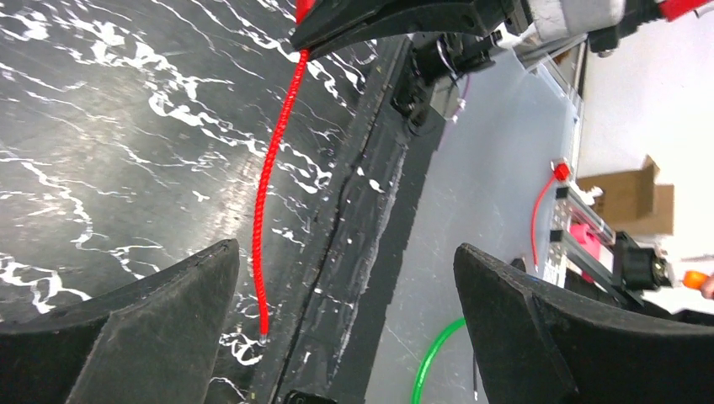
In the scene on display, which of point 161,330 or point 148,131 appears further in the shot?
point 148,131

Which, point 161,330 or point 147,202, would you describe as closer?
point 161,330

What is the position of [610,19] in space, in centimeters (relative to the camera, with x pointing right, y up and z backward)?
(8.5, 6.1, -11.7)

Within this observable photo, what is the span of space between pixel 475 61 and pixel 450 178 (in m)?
0.19

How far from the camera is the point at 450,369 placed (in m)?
0.56

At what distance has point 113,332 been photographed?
7.2 cm

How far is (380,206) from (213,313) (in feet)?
1.33

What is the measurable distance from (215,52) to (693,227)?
2.39 m

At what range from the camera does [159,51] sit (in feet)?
1.21

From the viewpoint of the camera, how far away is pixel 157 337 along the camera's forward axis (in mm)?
89

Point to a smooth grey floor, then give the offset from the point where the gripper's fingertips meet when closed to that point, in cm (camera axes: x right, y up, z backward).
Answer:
(480, 194), offset (23.7, 3.8, -50.8)

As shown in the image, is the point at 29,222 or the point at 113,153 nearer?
the point at 29,222

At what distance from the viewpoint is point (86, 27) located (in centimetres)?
33.3

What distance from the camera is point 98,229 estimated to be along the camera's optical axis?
0.32 metres

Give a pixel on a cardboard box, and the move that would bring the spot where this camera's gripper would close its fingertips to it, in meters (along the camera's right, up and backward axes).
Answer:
(627,198), offset (1.476, 0.056, -1.762)

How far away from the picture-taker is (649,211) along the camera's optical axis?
1.79 m

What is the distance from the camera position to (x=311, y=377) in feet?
1.41

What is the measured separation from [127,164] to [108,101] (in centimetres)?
6.1

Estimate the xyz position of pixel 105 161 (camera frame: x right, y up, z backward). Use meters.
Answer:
(-0.224, 0.041, -0.330)
